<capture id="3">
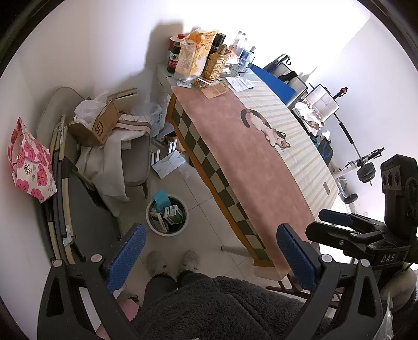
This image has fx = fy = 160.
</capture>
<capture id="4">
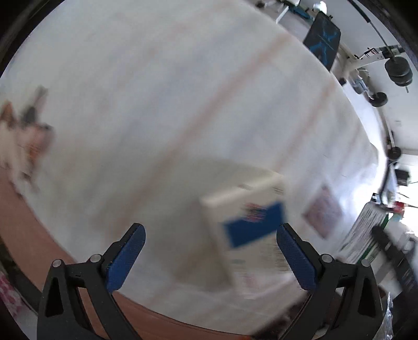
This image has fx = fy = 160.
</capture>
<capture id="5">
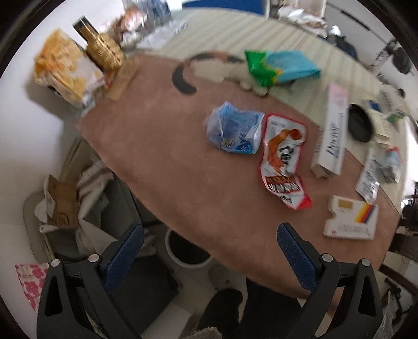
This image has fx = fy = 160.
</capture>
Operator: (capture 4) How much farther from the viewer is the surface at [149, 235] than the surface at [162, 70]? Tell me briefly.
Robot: Around 23 millimeters, I think.
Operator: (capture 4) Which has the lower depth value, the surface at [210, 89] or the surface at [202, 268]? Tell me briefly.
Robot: The closer one is the surface at [210, 89].
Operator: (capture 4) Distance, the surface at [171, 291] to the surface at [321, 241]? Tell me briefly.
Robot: It's about 233 millimeters.
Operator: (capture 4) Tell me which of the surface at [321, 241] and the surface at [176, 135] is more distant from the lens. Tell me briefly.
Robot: Looks like the surface at [321, 241].
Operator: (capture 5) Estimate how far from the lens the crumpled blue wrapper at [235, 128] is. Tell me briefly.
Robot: 240 millimeters or so.
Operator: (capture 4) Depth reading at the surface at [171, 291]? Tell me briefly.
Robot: That's 169 millimeters.
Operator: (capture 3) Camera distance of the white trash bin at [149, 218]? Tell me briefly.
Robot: Its depth is about 866 millimeters.
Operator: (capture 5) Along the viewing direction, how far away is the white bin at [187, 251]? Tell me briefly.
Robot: Estimated at 825 millimeters.
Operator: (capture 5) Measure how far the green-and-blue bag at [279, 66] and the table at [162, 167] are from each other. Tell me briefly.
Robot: Best guess: 295 millimeters.
